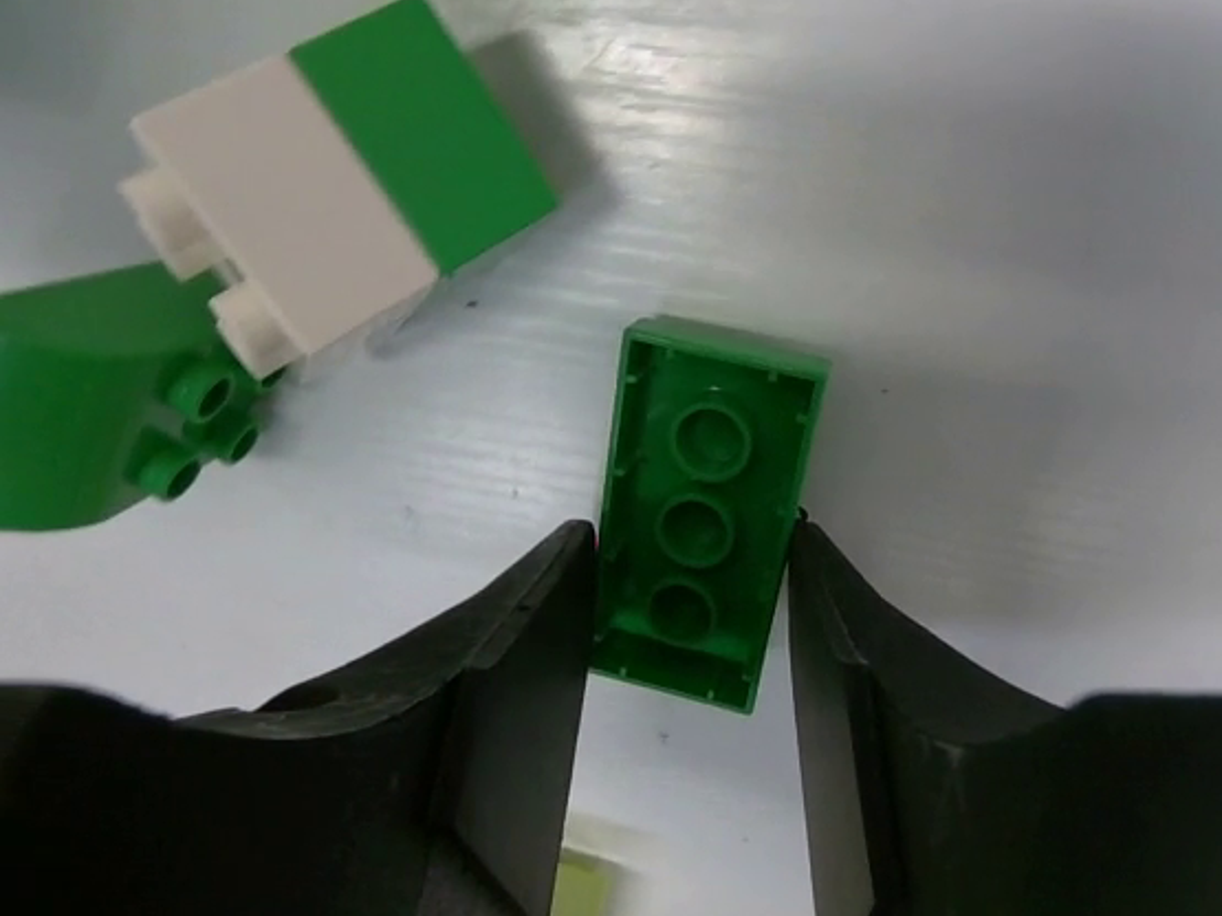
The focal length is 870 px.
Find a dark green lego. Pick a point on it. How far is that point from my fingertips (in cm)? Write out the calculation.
Where the fingertips would meet: pixel (690, 545), depth ≈ 14.9 cm
Dark green lego: pixel (705, 507), depth ≈ 13.9 cm
Forward = object depth - fingertip depth = 13.9 - 14.9 = -1.0 cm
Right of the fingertips ≈ 0.3 cm
Down from the fingertips ≈ -0.7 cm
Distance = sqrt(forward^2 + right^2 + down^2) = sqrt((-1.0)^2 + 0.3^2 + (-0.7)^2) = 1.3 cm
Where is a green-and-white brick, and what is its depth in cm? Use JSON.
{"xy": [331, 177], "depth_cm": 10.3}
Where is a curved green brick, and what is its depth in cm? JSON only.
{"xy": [89, 419], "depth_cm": 11.8}
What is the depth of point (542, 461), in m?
0.155
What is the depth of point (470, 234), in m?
0.110
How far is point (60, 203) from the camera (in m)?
0.147
